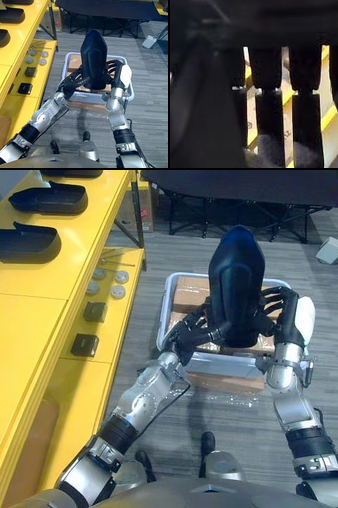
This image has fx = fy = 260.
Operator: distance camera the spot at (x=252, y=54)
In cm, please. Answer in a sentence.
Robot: The spot at (x=252, y=54) has a depth from the camera of 13.0 centimeters.
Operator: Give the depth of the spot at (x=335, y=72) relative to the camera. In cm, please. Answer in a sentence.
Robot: From the lens, the spot at (x=335, y=72) is about 12.4 centimeters away.
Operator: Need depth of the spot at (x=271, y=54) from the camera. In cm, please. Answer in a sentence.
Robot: The spot at (x=271, y=54) has a depth from the camera of 13.0 centimeters.
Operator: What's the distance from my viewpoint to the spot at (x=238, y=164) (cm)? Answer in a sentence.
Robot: The depth of the spot at (x=238, y=164) is 6.7 centimeters.
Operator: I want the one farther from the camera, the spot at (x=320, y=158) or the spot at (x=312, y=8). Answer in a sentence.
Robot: When the spot at (x=320, y=158) and the spot at (x=312, y=8) are compared by camera distance, the farther is the spot at (x=320, y=158).
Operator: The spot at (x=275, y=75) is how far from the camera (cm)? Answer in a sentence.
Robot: The spot at (x=275, y=75) lies at roughly 14.0 centimeters from the camera.
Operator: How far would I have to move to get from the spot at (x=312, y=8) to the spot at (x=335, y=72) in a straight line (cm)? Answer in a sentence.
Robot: Measured in 3D, the distance from the spot at (x=312, y=8) to the spot at (x=335, y=72) is 7.4 centimeters.
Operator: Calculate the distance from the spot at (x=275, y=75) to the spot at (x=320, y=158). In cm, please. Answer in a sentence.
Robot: The actual distance between the spot at (x=275, y=75) and the spot at (x=320, y=158) is close to 4.9 centimeters.
